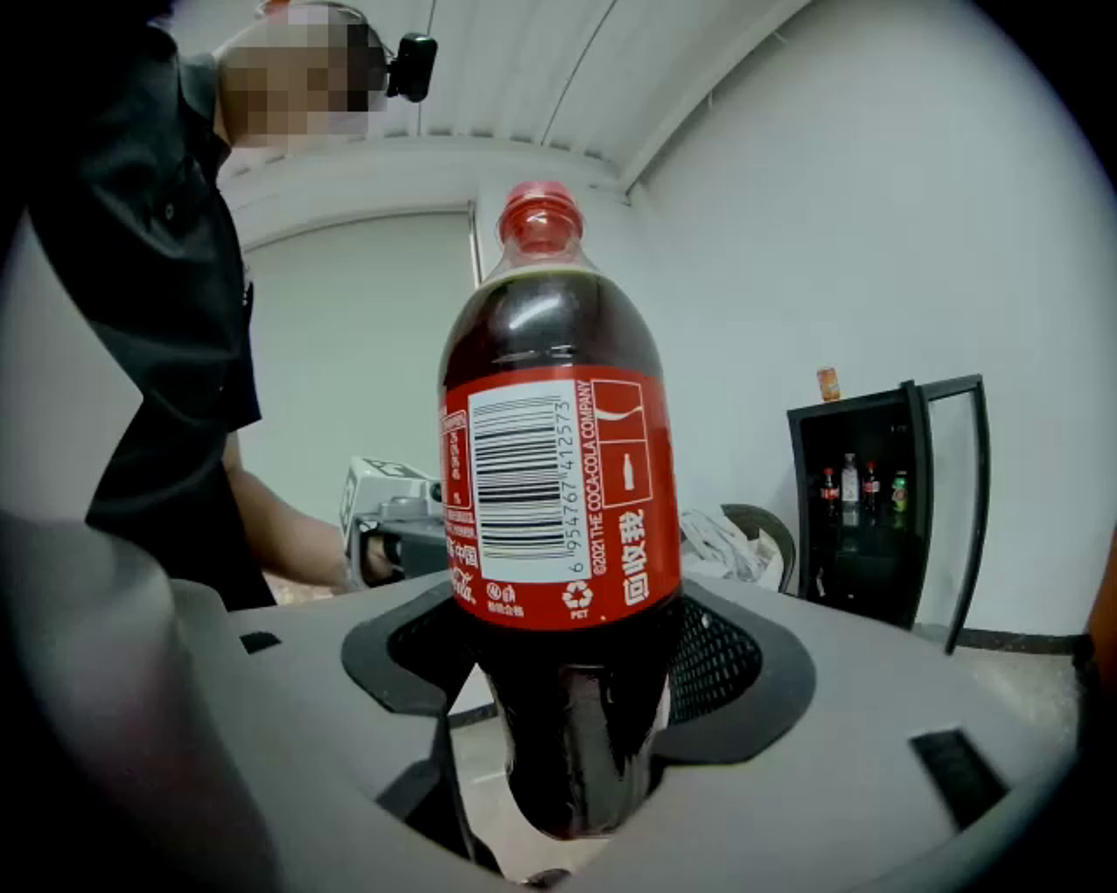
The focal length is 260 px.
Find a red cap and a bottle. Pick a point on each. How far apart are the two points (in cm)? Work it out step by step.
Red cap: at (564, 206), depth ~ 9.2 cm
Bottle: at (555, 438), depth ~ 7.0 cm
Difference across the image ~ 10.2 cm
Depth difference = 9.2 - 7.0 = 2.2 cm
Straight-line distance = sqrt(difference across the image**2 + depth difference**2) = sqrt(10.2**2 + 2.2**2) = 10.4 cm
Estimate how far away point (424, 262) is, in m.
1.055
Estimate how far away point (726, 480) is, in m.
1.205
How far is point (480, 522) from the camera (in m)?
0.072
